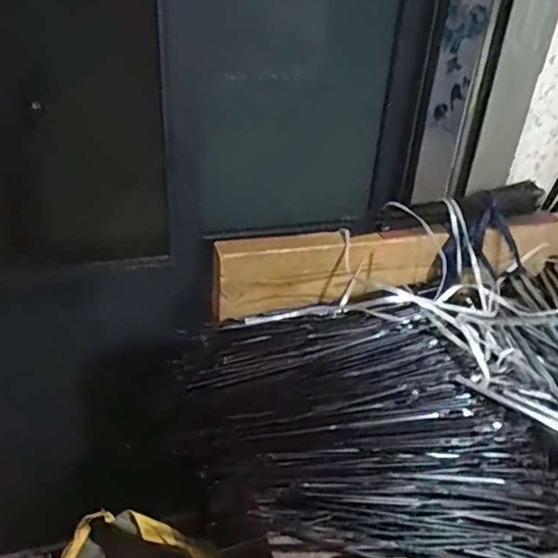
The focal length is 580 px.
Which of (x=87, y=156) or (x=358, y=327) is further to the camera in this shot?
(x=87, y=156)

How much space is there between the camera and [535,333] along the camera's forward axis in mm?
698

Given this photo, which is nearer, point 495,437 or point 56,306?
point 495,437

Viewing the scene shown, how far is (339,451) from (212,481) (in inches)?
5.02

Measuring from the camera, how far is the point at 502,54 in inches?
28.62

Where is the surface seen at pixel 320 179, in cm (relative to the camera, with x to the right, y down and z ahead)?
(11.9, -28.4, 166.8)

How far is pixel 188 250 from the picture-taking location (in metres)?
1.125

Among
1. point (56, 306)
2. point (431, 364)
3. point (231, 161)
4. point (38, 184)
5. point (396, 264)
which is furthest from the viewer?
point (231, 161)

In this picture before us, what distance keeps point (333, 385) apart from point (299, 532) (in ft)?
0.519

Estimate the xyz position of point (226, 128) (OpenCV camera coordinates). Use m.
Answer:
(-0.117, -0.334, 1.303)

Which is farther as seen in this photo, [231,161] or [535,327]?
[231,161]

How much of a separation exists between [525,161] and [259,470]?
585mm

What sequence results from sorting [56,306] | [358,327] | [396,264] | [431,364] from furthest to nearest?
[56,306] > [396,264] > [358,327] > [431,364]

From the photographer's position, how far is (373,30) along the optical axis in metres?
1.452

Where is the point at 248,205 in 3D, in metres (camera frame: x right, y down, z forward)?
(-0.081, -0.195, 1.548)

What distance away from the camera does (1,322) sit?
1072 mm

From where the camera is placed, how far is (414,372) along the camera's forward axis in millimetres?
624

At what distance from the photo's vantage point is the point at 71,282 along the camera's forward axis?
1.059 metres

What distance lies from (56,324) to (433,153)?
0.769m

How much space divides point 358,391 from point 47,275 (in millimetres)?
651

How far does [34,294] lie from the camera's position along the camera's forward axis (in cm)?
104.5

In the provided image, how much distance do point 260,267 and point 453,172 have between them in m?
0.341

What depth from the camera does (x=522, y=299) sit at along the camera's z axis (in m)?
0.841
